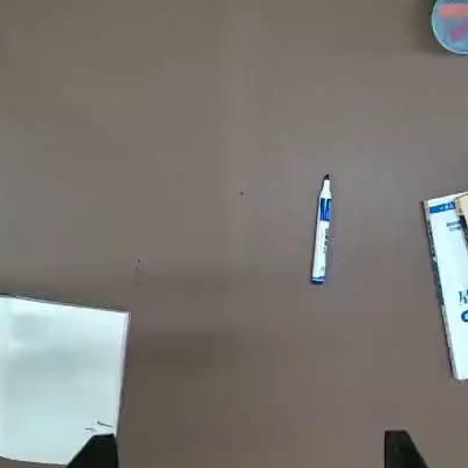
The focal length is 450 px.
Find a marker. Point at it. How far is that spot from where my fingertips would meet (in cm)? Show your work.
Where the fingertips would meet: pixel (255, 434), depth ~ 15.6 cm
Marker: pixel (323, 200), depth ~ 56.6 cm
Ahead = object depth - fingertip depth = 56.6 - 15.6 = 41.0 cm
Right of the fingertips ~ 6.3 cm
Down from the fingertips ~ -14.8 cm
Distance = sqrt(ahead**2 + right**2 + down**2) = sqrt(41.0**2 + 6.3**2 + (-14.8)**2) = 44.0 cm
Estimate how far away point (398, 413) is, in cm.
60.4
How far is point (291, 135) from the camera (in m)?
0.564
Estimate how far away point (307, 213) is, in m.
0.574
